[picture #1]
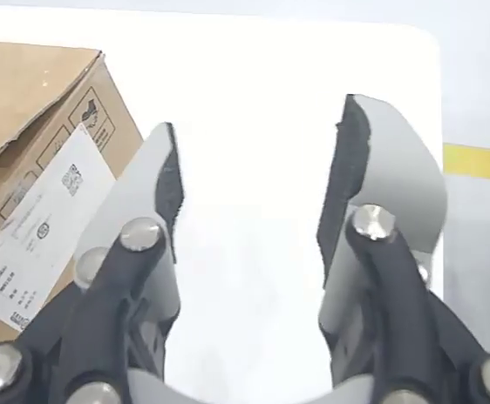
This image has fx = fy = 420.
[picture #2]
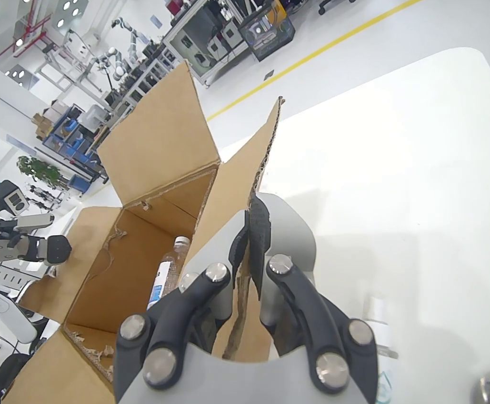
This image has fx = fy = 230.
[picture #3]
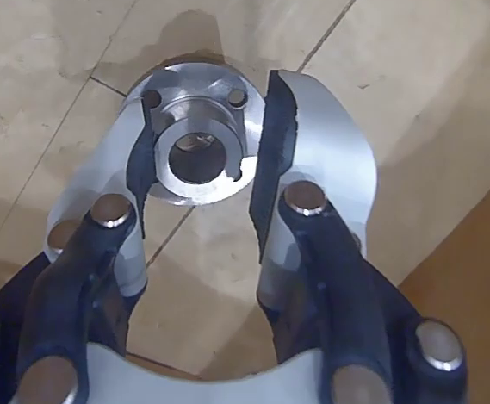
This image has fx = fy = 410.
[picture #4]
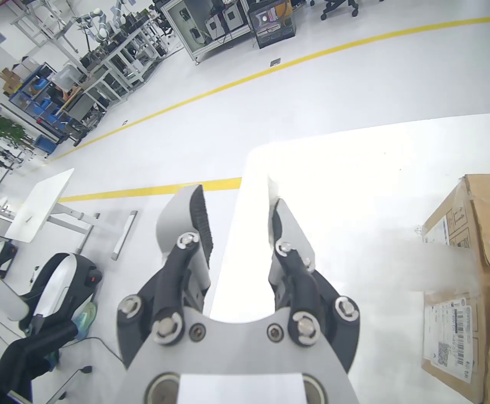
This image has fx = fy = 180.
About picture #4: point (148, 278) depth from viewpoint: 51.6 in
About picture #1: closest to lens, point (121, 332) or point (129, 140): point (121, 332)
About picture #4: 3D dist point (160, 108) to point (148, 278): 98.0 in
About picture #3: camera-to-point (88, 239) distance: 3.3 in
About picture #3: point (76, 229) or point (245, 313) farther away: point (245, 313)
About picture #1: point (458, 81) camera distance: 49.8 in
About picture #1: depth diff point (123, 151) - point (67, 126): 2.5 in
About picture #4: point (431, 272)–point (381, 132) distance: 13.2 in
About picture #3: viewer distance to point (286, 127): 4.2 in
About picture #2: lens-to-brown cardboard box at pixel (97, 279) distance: 14.5 in
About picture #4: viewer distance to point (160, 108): 106.8 in
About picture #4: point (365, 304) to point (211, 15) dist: 140.0 in
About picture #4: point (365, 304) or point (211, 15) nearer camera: point (365, 304)
